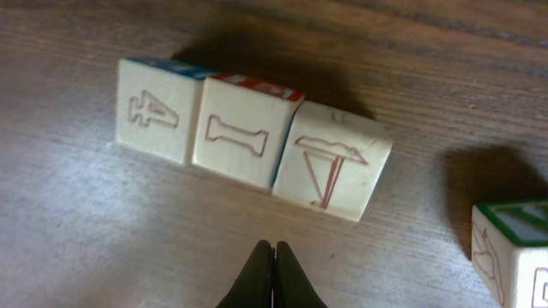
Guess how far point x=88, y=78 is from the lens.
roughly 12.9 centimeters

Which is closest to the camera between point x=17, y=252 and point x=70, y=100?
point x=70, y=100

how far away is point x=266, y=26 from the camera in this shot
roughly 10.7 centimeters

Quick one: depth of point x=64, y=14?
roughly 12.2 centimeters

Estimate how far from the lens point x=491, y=144 is.
roughly 10.3 centimeters

